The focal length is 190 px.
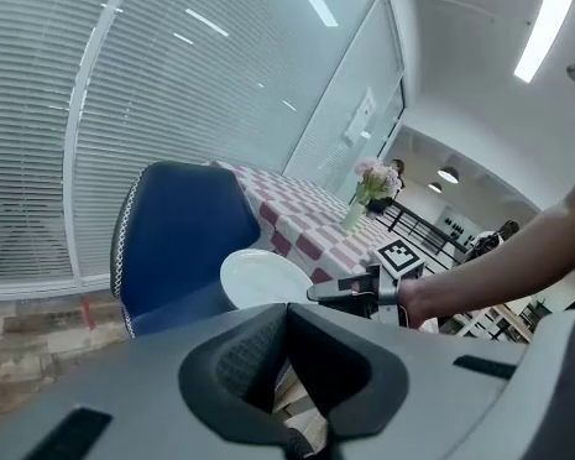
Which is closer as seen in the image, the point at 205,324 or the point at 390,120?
the point at 205,324

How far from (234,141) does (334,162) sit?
1148mm

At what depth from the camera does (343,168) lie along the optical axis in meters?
1.935

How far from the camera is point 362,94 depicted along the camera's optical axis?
52.77 inches

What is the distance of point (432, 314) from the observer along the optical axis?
0.231 meters

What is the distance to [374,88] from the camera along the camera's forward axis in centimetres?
139.4

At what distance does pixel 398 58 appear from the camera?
1.370 metres

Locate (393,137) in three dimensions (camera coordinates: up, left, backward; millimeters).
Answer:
(1489, -1753, -2586)

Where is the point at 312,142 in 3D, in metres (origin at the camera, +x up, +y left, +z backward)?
(0.643, -0.183, -1.275)

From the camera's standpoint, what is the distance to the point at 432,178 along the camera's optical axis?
3753mm

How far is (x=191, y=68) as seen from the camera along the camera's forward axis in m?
0.498

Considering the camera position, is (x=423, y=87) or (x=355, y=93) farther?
(x=423, y=87)

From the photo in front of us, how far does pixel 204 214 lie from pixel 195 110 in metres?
0.483

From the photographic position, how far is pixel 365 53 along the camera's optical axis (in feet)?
3.346

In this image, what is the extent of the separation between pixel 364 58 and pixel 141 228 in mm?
1760

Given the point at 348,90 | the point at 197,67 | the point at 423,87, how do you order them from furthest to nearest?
the point at 423,87, the point at 348,90, the point at 197,67

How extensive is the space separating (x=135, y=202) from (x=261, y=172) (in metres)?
0.808

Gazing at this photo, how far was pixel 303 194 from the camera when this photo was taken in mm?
1046

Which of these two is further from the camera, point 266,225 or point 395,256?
point 266,225

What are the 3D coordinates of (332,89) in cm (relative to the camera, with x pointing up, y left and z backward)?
(95.8, -30.7, -105.3)

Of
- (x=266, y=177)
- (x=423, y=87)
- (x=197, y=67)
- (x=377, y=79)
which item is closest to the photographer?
(x=197, y=67)

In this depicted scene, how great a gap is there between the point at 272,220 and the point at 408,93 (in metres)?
2.999

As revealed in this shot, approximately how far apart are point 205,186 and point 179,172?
3.39 inches
